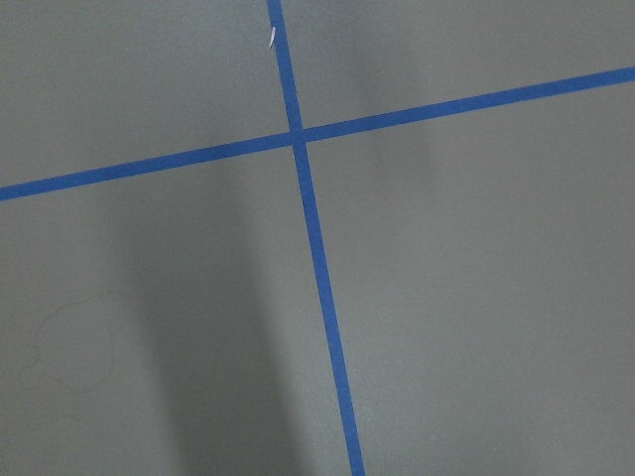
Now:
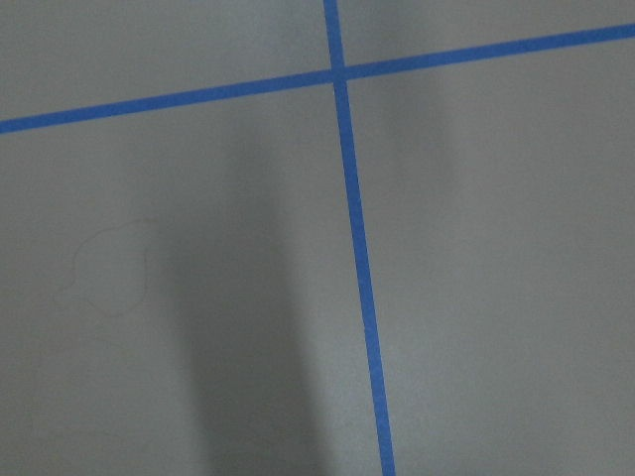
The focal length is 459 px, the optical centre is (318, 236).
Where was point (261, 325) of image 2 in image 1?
[233, 392]
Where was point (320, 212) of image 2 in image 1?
[287, 276]
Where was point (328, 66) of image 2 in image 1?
[287, 130]
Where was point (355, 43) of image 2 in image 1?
[312, 105]
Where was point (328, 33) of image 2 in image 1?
[285, 96]
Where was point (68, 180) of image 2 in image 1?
[27, 256]
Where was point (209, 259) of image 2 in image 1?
[177, 328]
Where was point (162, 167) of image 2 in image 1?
[123, 237]
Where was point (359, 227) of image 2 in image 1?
[327, 289]
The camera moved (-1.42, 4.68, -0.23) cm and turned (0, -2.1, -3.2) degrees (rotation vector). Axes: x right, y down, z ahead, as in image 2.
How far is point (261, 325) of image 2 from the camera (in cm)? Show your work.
In image 1: (233, 392)
Lens distortion: small
With the camera's turn undone = (233, 392) rotated by (0, 2.1, 3.2) degrees = (242, 387)
Parallax in y = 387 − 325 = 62 px
Pixels from centre = 387 − 236 = 151 px
Depth = (focal length × move down − pixels from centre × move ahead) ÷ parallax = (459 × 4.68 − 151 × (-0.23)) ÷ 62 = (2148.12 − (-34.73)) ÷ 62 = 2182.85 ÷ 62 = 35.2 cm
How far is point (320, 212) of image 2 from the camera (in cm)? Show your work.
In image 1: (287, 276)
Lens distortion: small
With the camera's turn undone = (287, 276) rotated by (0, 2.1, 3.2) degrees = (302, 275)
Parallax in y = 275 − 212 = 63 px
Pixels from centre = 275 − 236 = 39 px
Depth = (focal length × move down − pixels from centre × move ahead) ÷ parallax = (459 × 4.68 − 39 × (-0.23)) ÷ 63 = (2148.12 − (-8.97)) ÷ 63 = 2157.09 ÷ 63 = 34.2 cm
